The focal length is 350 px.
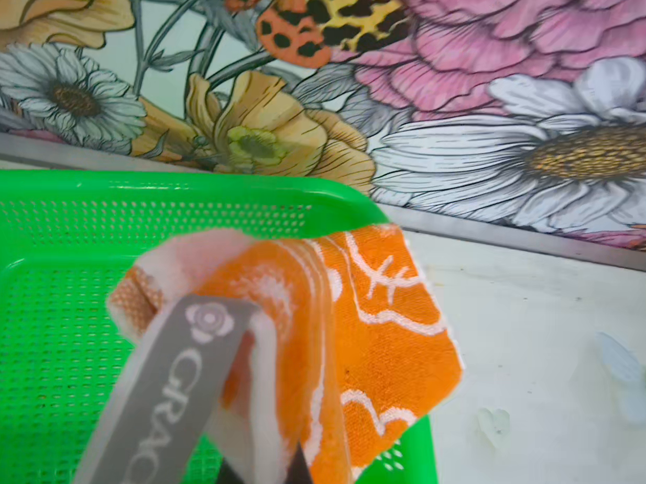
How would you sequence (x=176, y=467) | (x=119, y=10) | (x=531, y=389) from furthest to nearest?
(x=531, y=389)
(x=119, y=10)
(x=176, y=467)

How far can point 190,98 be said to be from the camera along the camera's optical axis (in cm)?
27.4

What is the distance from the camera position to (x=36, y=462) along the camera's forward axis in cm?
24.9

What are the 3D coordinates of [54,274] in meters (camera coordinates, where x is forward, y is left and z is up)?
(0.284, 0.243, -0.028)

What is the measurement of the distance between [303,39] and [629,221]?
409mm

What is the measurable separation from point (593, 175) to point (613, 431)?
0.794 ft

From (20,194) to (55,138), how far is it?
148mm

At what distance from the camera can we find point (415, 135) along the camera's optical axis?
12.25 inches

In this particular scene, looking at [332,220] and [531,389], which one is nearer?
[332,220]

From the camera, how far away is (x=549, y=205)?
1.362 feet

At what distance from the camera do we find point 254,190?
26.2 centimetres

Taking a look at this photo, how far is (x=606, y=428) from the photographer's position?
41.0 cm

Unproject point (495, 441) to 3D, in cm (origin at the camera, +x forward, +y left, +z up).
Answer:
(37.2, -15.7, -17.6)

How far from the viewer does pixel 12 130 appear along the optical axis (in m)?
0.318

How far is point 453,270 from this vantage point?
1.338 ft

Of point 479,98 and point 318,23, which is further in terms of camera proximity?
point 479,98

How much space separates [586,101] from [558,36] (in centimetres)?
6.8

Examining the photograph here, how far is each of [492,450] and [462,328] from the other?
10.5 cm

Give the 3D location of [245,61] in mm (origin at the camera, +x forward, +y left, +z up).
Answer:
(240, 56, 119)

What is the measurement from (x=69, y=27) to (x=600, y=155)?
416 millimetres

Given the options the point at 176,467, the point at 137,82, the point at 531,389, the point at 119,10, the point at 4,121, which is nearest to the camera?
the point at 176,467

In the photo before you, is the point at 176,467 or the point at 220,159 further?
the point at 220,159

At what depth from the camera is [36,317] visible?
271 millimetres
